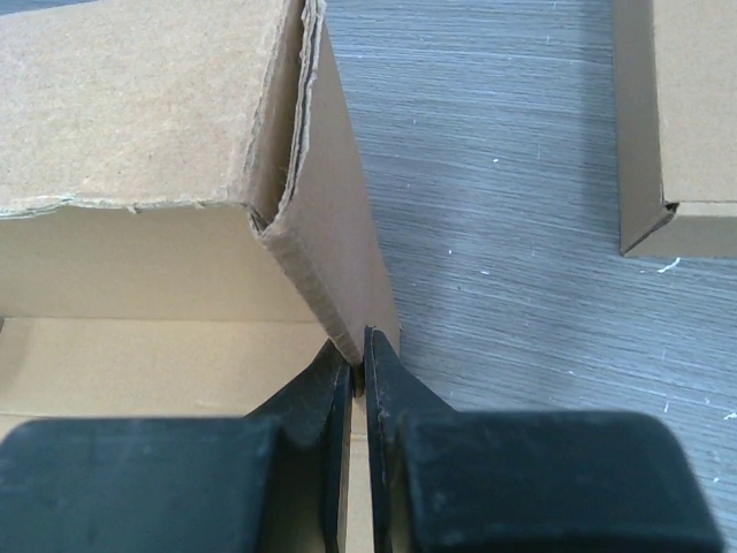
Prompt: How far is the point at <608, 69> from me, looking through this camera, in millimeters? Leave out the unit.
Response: 249

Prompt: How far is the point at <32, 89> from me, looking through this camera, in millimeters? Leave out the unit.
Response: 102

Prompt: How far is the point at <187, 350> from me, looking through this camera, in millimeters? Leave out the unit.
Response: 266

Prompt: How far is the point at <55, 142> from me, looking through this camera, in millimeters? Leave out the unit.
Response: 91

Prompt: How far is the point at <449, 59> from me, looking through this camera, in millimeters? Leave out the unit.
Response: 272

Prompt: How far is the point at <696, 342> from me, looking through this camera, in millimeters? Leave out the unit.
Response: 212

